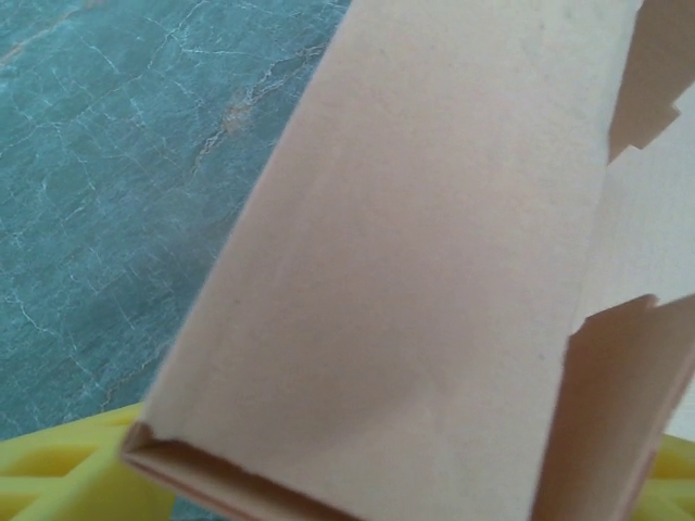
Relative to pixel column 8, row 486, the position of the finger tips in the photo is higher.
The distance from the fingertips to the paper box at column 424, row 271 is 2.2 inches.
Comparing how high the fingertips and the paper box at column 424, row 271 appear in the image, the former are lower.
